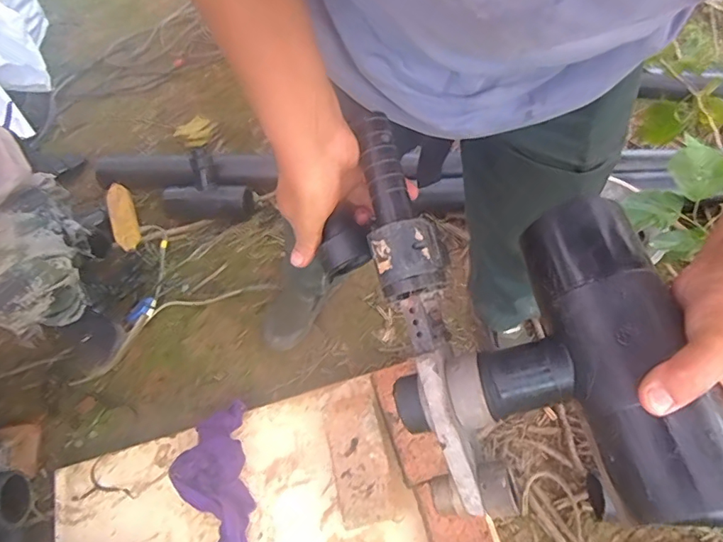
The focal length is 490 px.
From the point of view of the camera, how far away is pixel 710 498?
28.4 centimetres

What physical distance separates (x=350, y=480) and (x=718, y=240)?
73.8 centimetres

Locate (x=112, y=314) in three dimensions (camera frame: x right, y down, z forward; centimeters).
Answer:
(-56.9, 10.0, 111.9)

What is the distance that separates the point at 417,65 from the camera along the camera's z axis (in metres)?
0.444

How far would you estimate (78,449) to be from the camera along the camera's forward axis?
0.992 m

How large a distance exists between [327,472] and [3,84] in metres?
1.352

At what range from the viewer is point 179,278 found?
121.0cm

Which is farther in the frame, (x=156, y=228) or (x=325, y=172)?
(x=156, y=228)

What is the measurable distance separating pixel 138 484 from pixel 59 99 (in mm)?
1188

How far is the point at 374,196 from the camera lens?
0.427 metres

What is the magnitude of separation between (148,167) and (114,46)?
2.049 feet

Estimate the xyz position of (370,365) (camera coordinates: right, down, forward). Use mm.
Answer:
(19, 209, 1083)

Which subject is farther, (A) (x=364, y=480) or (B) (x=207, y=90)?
(B) (x=207, y=90)

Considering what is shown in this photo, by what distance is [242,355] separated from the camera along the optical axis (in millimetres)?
1099

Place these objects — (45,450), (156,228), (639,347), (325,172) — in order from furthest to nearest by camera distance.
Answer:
(156,228), (45,450), (325,172), (639,347)

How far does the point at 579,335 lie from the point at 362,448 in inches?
26.06

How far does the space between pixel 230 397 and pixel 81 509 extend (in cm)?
32.5

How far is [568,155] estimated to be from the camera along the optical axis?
0.552 m

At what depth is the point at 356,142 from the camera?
417mm

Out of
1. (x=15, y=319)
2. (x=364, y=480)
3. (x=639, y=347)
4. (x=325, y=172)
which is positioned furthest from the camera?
(x=364, y=480)

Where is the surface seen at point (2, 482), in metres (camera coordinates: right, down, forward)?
(-0.541, 0.318, 0.738)

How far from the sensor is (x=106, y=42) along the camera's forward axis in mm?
1651

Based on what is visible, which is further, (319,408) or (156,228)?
(156,228)
